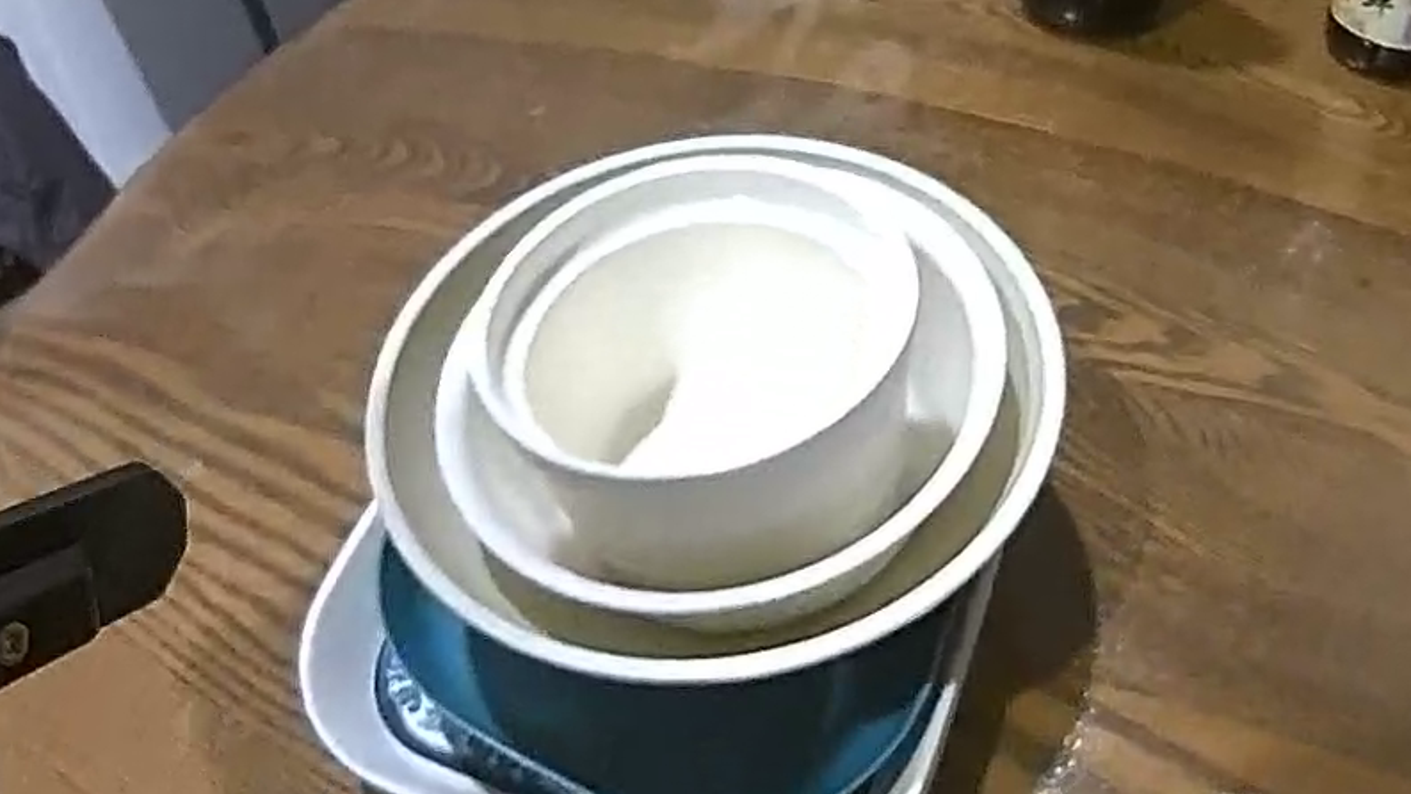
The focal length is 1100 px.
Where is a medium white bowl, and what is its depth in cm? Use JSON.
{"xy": [563, 634], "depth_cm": 19.4}
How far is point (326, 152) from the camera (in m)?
0.403
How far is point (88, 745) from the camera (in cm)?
25.7
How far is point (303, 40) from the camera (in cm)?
46.8
